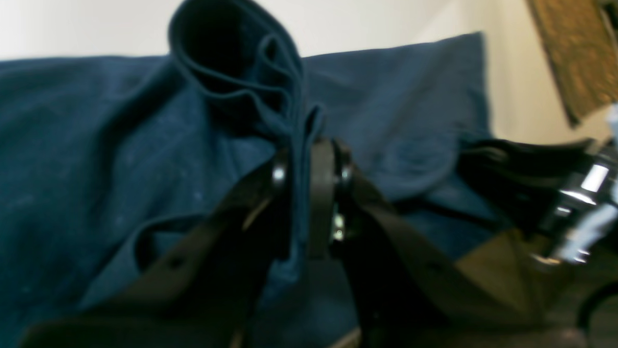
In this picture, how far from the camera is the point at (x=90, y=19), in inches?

7.4 in.

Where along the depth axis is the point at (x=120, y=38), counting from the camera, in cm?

19.3 cm.

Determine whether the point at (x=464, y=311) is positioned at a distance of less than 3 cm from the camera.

No.

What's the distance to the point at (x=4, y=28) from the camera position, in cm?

16.6 cm.

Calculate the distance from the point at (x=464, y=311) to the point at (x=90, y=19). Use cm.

25.7 cm.

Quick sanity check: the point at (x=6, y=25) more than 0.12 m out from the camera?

Yes.

